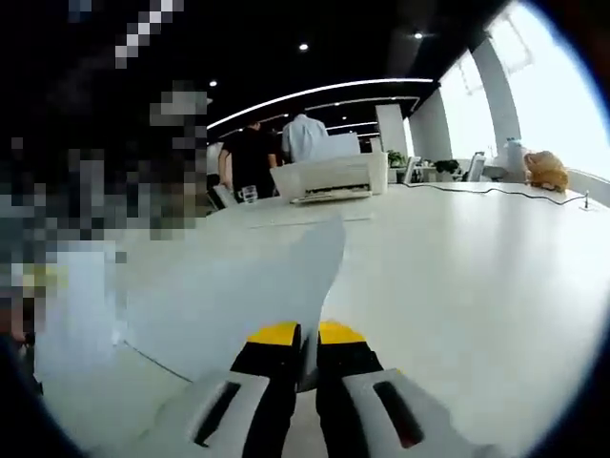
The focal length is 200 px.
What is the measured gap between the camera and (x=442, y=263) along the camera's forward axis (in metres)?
0.186

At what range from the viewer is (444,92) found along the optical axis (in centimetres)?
255.5

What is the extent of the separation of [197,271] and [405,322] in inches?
11.33

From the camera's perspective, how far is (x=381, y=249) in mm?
256

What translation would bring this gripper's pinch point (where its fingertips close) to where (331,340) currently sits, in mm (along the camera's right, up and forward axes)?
(1, 2, -39)

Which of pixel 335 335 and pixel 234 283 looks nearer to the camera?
pixel 335 335

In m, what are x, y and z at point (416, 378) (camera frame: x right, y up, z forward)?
(0.063, -0.084, 0.080)

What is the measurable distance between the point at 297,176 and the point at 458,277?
0.644 m

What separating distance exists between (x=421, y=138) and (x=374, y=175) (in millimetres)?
5637

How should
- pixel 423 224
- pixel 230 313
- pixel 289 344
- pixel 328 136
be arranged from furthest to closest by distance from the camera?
pixel 328 136 > pixel 423 224 > pixel 230 313 > pixel 289 344

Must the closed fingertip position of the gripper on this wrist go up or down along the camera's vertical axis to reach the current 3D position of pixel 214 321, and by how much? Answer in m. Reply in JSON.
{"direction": "down", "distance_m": 0.027}

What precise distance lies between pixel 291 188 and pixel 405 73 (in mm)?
4189

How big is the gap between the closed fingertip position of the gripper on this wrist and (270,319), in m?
0.054

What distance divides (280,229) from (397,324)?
34.2 centimetres

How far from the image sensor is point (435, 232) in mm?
272

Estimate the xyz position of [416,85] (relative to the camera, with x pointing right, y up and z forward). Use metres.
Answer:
(2.625, 3.475, 3.241)

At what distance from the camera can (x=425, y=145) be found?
447.4 cm

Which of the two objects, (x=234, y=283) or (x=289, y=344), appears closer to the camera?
(x=289, y=344)

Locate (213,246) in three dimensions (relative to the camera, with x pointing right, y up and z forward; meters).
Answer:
(-0.196, -0.030, 0.398)

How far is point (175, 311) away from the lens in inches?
6.93

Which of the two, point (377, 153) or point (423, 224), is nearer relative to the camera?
point (423, 224)

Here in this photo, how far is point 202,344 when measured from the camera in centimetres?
13.0

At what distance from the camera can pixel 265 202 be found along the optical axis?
0.952m

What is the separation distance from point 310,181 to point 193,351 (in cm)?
68.0

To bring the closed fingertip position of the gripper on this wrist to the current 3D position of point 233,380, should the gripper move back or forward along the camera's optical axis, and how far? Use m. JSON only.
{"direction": "back", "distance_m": 0.071}

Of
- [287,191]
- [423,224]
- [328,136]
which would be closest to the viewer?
[423,224]

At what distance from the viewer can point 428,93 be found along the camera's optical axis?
130.98 inches
